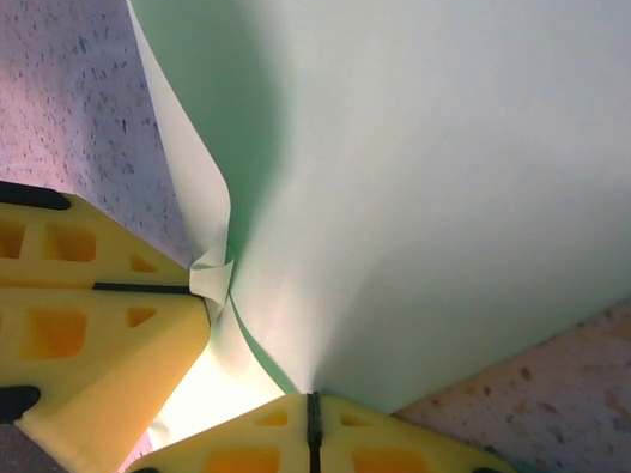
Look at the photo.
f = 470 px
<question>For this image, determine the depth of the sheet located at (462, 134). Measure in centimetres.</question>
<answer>5.8 centimetres</answer>
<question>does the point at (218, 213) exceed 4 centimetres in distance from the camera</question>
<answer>yes</answer>
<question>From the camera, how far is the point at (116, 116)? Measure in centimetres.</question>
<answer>12.8 centimetres</answer>
